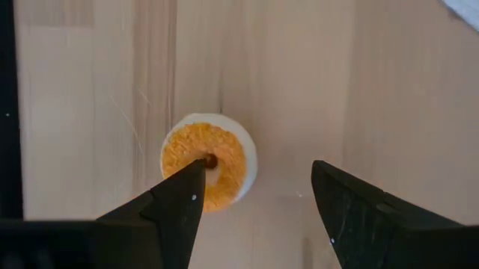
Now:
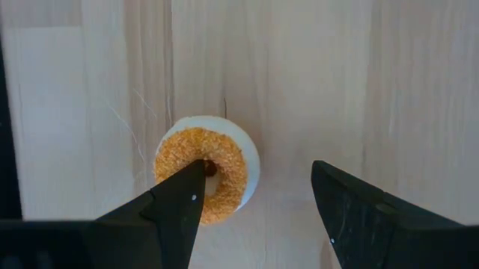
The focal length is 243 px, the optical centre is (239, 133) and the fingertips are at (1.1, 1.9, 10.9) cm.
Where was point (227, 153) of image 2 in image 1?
[229, 148]
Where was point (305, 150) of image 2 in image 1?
[295, 148]
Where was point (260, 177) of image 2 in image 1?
[258, 172]
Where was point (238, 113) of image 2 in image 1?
[235, 112]
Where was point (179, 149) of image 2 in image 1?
[187, 141]
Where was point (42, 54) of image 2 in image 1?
[53, 51]
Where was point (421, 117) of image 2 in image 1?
[395, 121]
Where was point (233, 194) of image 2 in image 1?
[233, 186]
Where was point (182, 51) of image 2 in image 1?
[184, 54]
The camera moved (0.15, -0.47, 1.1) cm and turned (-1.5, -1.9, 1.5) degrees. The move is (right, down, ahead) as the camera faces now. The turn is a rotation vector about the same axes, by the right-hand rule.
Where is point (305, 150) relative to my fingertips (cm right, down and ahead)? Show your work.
In image 1: (295, 148)
Lens distortion: small
With the camera's turn undone = (295, 148) rotated by (1.5, 1.9, -1.5) degrees = (304, 140)
Disparity in y = 140 − 150 = -10 px
Pixels from centre = 140 − 133 = 7 px
Depth = (focal length × move down − pixels from centre × move ahead) / disparity = (243 × (-0.47) − 7 × 1.1) / (-10) = (-114.21 − 7.7) / (-10) = -121.91 / (-10) = 12.2 cm
Right of the camera = (x − centre x) × depth / focal length = (305 − 239) × 12.2 / 243 = 3.3 cm
Down from the camera = (y − centre y) × depth / focal length = (150 − 133) × 12.2 / 243 = 0.9 cm
Offset = (right, down, depth) − fingertips = (3.3, 0.9, 12.2) − (1.1, 1.9, 10.9) = (2.2, -1.0, 1.3) cm
Between the fingers? no
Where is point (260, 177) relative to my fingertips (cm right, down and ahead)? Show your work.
In image 1: (258, 172)
Lens distortion: small
With the camera's turn undone = (258, 172) rotated by (1.5, 1.9, -1.5) degrees = (267, 165)
Disparity in y = 165 − 177 = -12 px
Pixels from centre = 165 − 133 = 32 px
Depth = (focal length × move down − pixels from centre × move ahead) / disparity = (243 × (-0.47) − 32 × 1.1) / (-12) = (-114.21 − 35.2) / (-12) = -149.41 / (-12) = 12.5 cm
Right of the camera = (x − centre x) × depth / focal length = (260 − 239) × 12.5 / 243 = 1.1 cm
Down from the camera = (y − centre y) × depth / focal length = (177 − 133) × 12.5 / 243 = 2.3 cm
Offset = (right, down, depth) − fingertips = (1.1, 2.3, 12.5) − (1.1, 1.9, 10.9) = (0.0, 0.4, 1.6) cm
Between the fingers? maybe
